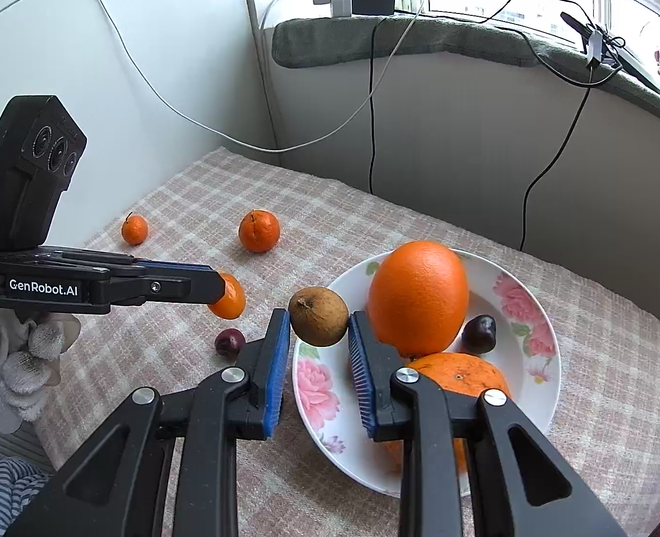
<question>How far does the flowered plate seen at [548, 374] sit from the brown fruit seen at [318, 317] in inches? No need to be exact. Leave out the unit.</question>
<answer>6</answer>
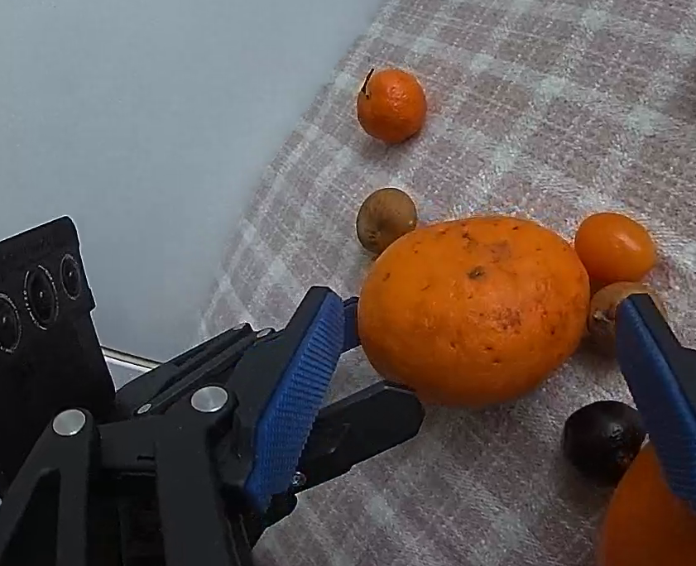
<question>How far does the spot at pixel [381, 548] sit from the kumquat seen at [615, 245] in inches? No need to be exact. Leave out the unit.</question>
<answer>6</answer>
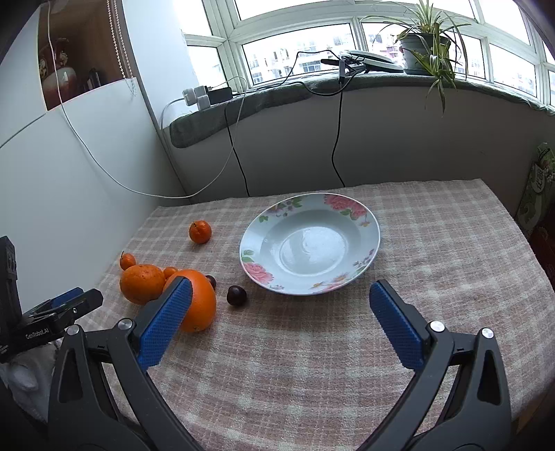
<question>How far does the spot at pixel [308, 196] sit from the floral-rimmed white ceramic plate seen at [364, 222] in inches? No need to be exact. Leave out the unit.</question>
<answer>4</answer>
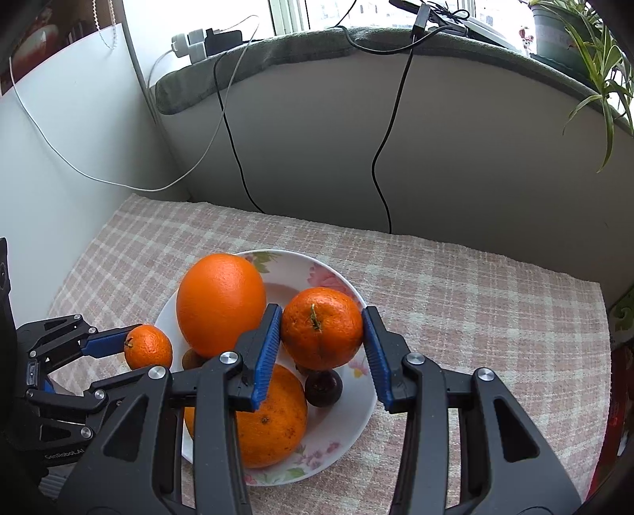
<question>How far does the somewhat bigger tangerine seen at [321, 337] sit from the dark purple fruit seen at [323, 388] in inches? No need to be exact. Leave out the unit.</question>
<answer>2</answer>
